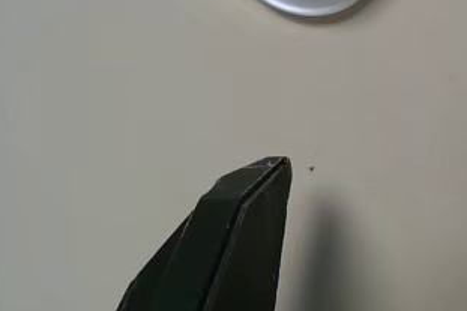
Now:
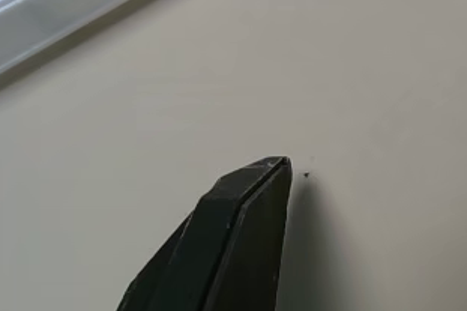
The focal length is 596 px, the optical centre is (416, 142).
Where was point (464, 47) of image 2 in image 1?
[448, 50]
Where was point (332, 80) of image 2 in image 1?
[330, 84]
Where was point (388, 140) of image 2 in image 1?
[383, 136]
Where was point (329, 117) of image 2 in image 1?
[329, 118]
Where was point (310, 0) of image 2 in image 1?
[306, 12]
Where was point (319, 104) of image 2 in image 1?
[318, 106]
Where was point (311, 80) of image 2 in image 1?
[310, 84]
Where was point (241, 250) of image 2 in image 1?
on the gripper
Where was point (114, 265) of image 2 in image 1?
[137, 257]
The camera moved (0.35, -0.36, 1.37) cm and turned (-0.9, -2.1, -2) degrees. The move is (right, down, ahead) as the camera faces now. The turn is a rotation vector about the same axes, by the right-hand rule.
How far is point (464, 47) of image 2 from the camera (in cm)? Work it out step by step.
In image 1: (448, 50)
Lens distortion: small
Without the rotation = (448, 50) rotated by (0.9, 2.1, 2) degrees = (473, 42)
Parallax in x = 473 - 464 = 9 px, too small to triangulate
Depth: about 14.2 cm
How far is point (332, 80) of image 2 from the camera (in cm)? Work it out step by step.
In image 1: (330, 84)
Lens distortion: small
Without the rotation = (330, 84) rotated by (0.9, 2.1, 2) degrees = (354, 72)
Parallax in x = 354 - 332 = 22 px
Pixels from centre = 354 - 416 = -62 px
Depth = (focal length * move right - pixels from centre * move ahead) / parallax = (596 * 0.35 - (-62) * 1.37) / 22 = (208.6 - (-84.94)) / 22 = 293.54 / 22 = 13.3 cm
